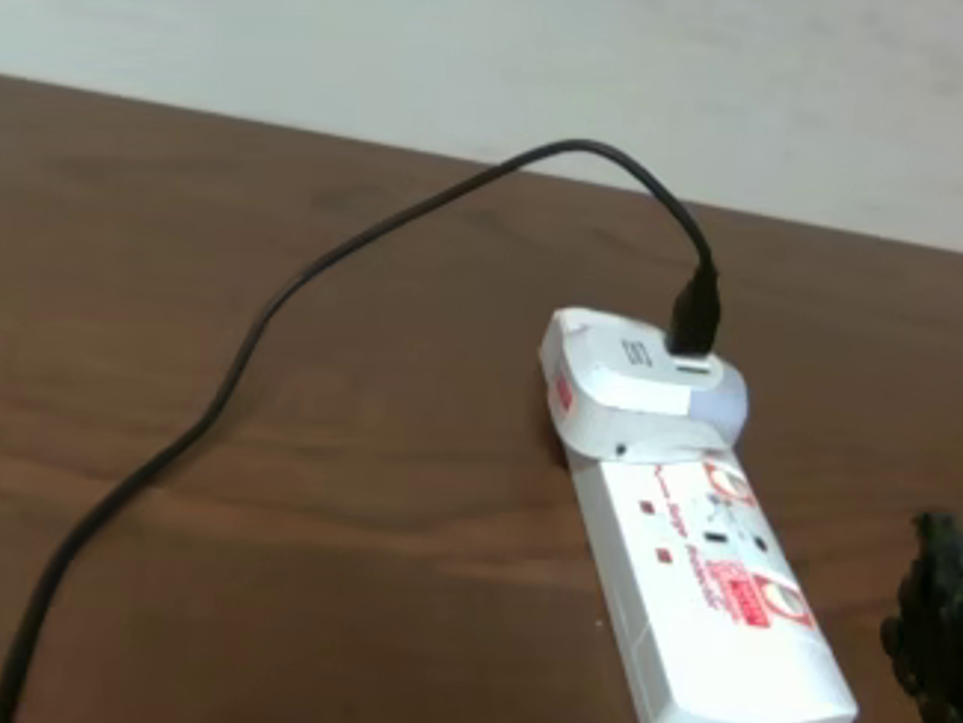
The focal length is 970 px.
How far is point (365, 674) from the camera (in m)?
0.279
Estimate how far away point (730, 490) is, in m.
0.334
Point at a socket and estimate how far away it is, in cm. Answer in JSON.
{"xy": [697, 555], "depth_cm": 30.7}
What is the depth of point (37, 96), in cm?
58.1
